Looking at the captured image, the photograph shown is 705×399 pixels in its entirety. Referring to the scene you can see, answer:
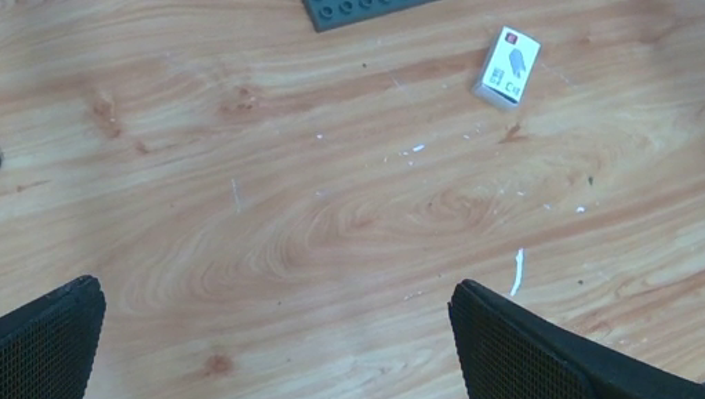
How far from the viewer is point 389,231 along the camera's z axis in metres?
0.397

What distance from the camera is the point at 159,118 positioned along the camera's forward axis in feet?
1.220

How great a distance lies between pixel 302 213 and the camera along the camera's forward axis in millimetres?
382

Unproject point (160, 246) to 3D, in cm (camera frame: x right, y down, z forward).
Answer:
(-11.6, 2.8, 34.9)

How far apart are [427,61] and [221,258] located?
209 millimetres

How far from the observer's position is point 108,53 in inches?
14.71

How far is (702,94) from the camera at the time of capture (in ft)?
1.680

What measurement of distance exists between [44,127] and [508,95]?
1.021 feet

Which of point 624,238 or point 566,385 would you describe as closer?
point 566,385

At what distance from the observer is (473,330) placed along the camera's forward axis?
13.5 centimetres

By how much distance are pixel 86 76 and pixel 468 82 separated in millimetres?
267

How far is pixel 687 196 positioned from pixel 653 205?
0.032 metres

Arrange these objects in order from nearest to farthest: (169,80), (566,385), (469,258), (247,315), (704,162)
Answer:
(566,385)
(247,315)
(169,80)
(469,258)
(704,162)

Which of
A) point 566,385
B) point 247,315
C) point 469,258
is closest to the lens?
point 566,385

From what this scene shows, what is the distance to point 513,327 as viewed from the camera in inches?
4.47

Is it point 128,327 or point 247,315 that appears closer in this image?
point 128,327

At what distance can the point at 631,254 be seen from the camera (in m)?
0.447

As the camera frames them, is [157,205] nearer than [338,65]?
Yes

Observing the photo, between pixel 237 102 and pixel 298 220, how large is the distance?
88mm

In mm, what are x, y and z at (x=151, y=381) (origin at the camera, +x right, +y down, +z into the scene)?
(-115, 104, 326)

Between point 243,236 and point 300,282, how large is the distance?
0.148ft

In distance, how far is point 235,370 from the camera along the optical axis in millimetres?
342

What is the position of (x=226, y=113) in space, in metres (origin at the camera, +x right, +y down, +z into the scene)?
(-0.083, -0.056, 0.386)
